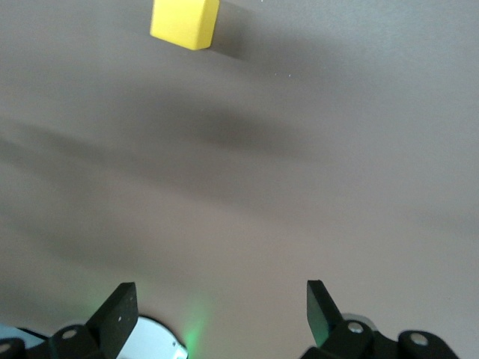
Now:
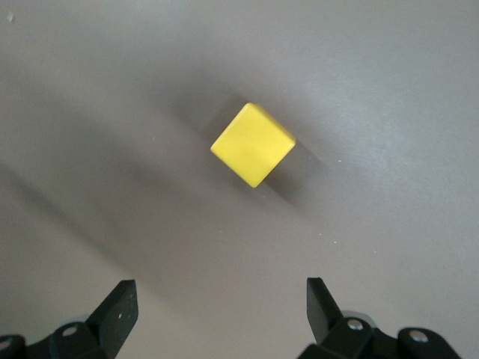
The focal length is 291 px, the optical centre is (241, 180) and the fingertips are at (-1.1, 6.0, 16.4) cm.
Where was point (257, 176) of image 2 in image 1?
[193, 38]
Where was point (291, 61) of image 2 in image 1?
out of view
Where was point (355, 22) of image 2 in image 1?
out of view
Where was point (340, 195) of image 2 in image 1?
[277, 32]
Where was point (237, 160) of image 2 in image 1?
[173, 33]
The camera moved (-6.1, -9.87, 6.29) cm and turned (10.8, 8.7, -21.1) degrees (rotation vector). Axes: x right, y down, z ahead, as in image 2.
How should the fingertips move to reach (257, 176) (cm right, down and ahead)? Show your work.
Same point in image 1: (193, 38)
Lens distortion: small
Without the rotation = (193, 38) rotated by (-10.8, -8.7, 21.1) degrees = (195, 83)
Disparity in y = 83 - 176 = -93 px
Pixels from centre = 83 - 180 = -97 px
Depth = (focal length * move down - pixels from centre * move ahead) / disparity = (291 * (-9.87) - (-97) * 6.29) / (-93) = (-2872.17 - (-610.13)) / (-93) = -2262.04 / (-93) = 24.3 cm
Right of the camera = (x - centre x) * depth / focal length = (257 - 241) * 24.3 / 291 = 1.3 cm
Down from the camera = (y - centre y) * depth / focal length = (176 - 180) * 24.3 / 291 = -0.3 cm
From the fingertips = (right, down, depth) - fingertips = (1.3, -0.3, 24.3) - (-1.1, 6.0, 16.4) = (2.4, -6.3, 7.9) cm
Between the fingers? no
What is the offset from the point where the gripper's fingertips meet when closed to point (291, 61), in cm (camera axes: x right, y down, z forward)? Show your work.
Same point in image 1: out of view, so can't triangulate
Estimated depth ~ 25.9 cm
Right of the camera = (x - centre x) * depth / focal length = (291 - 241) * 25.9 / 291 = 4.5 cm
Down from the camera = (y - centre y) * depth / focal length = (61 - 180) * 25.9 / 291 = -10.6 cm
From the fingertips = (right, down, depth) - fingertips = (4.5, -10.6, 25.9) - (-1.1, 6.0, 16.4) = (5.6, -16.6, 9.5) cm
Between the fingers? no
